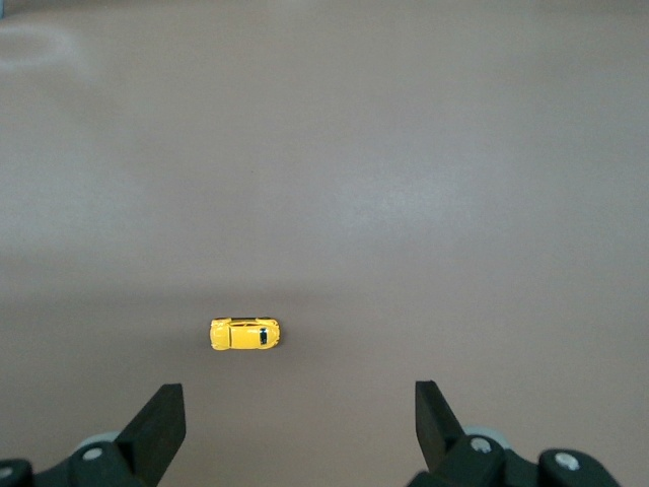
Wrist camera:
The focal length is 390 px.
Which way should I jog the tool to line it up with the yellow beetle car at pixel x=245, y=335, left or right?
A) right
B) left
B) left
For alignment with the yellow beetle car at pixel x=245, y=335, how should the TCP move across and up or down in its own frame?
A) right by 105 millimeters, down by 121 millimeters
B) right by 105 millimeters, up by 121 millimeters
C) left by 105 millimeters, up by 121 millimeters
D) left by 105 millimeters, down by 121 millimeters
D) left by 105 millimeters, down by 121 millimeters
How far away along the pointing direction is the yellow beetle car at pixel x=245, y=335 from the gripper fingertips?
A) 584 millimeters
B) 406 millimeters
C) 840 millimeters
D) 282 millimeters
B) 406 millimeters
